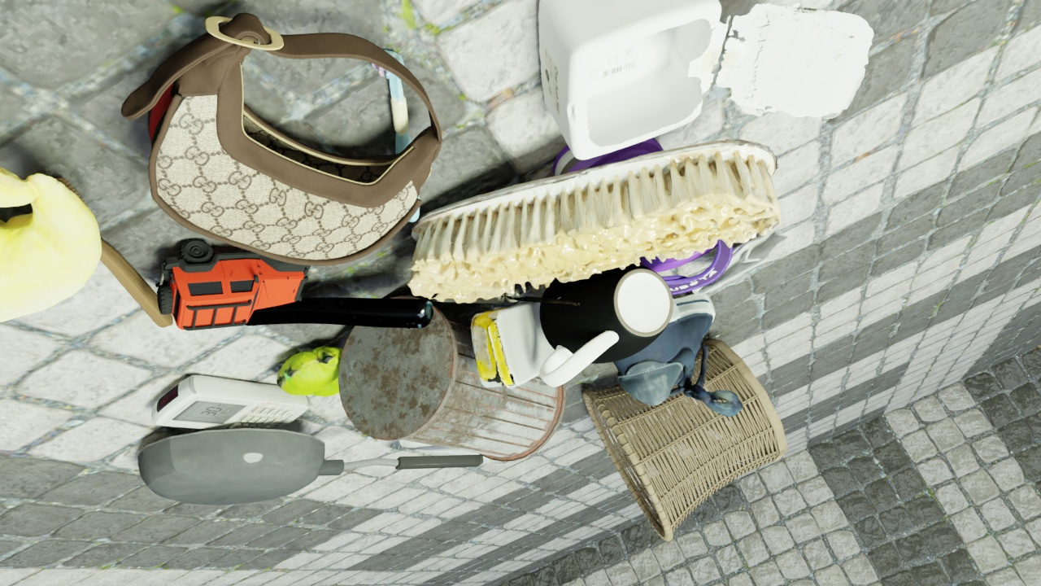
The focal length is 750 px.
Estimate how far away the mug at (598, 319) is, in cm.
59.1
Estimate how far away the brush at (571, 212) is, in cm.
52.9
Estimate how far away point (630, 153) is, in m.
0.597
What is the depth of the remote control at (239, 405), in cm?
69.0
